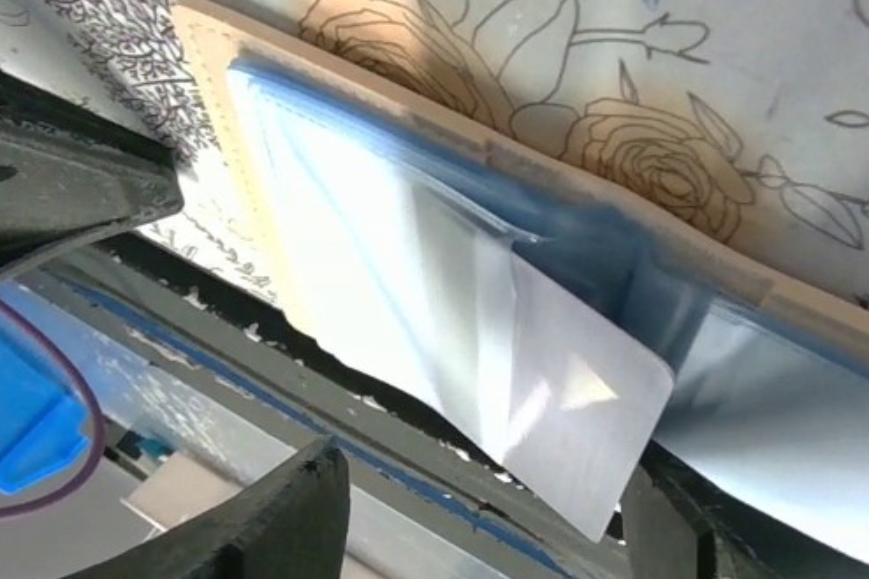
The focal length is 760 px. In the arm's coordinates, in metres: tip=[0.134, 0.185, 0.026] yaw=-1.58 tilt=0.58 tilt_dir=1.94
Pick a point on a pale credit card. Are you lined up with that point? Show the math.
Pale credit card: pixel (560, 384)
Going straight down, the gripper lands at: (503, 417)
Offset right in the image ~ 0.010 m
Offset up in the image ~ 0.024 m
Image right, in the arm's axes = (cos(yaw), sin(yaw)) = (cos(-1.58), sin(-1.58)) = (-0.009, -1.000)
Image up, in the arm's axes = (-sin(yaw), cos(yaw)) = (1.000, -0.009)
Move = offset right * image right + offset up * image up = 0.010 * (-0.009, -1.000) + 0.024 * (1.000, -0.009) = (0.024, -0.010) m
New position = tip + move = (0.134, 0.185) + (0.024, -0.010) = (0.158, 0.175) m
Distance to move = sqrt(0.024**2 + (-0.010)**2) = 0.026 m
Lined up (within 0.02 m)? 0.026 >= 0.02, so no
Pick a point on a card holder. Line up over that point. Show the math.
Card holder: pixel (861, 453)
Going straight down, the gripper lands at: (503, 417)
Offset right in the image ~ 0.056 m
Offset up in the image ~ 0.034 m, after correcting for the viewing angle (in raw pixels, the point is below the landing spot)
Image right, in the arm's axes = (cos(yaw), sin(yaw)) = (cos(-1.58), sin(-1.58)) = (-0.009, -1.000)
Image up, in the arm's axes = (-sin(yaw), cos(yaw)) = (1.000, -0.009)
Move = offset right * image right + offset up * image up = 0.056 * (-0.009, -1.000) + 0.034 * (1.000, -0.009) = (0.033, -0.056) m
New position = tip + move = (0.134, 0.185) + (0.033, -0.056) = (0.167, 0.129) m
Distance to move = sqrt(0.033**2 + (-0.056)**2) = 0.065 m
Lined up before the move (within 0.02 m)? 0.065 >= 0.02, so no
